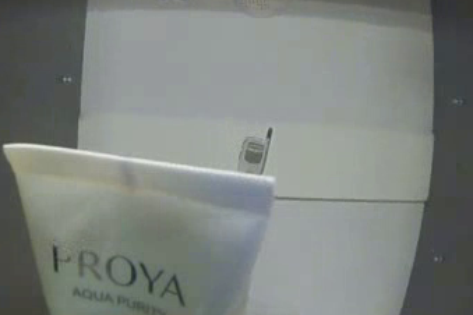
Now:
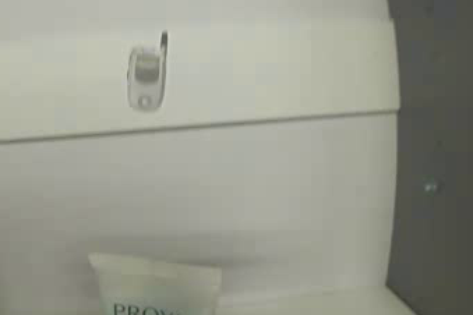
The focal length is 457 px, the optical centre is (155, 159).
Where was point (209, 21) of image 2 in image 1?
[303, 121]
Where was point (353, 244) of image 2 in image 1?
[376, 294]
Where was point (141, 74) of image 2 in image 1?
[249, 156]
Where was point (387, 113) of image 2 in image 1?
[417, 203]
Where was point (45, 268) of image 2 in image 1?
hidden
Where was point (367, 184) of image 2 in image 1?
[394, 251]
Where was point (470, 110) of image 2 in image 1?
[472, 209]
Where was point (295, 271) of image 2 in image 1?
[330, 309]
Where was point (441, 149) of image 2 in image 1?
[449, 233]
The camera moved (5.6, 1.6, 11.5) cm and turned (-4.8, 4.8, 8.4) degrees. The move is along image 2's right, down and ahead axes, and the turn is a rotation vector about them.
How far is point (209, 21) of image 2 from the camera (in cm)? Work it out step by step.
In image 1: (303, 121)
Lens distortion: too large to triangulate
Estimated depth: about 29.3 cm
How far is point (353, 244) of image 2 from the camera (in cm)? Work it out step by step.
In image 1: (376, 294)
Lens distortion: too large to triangulate
Estimated depth: about 32.1 cm
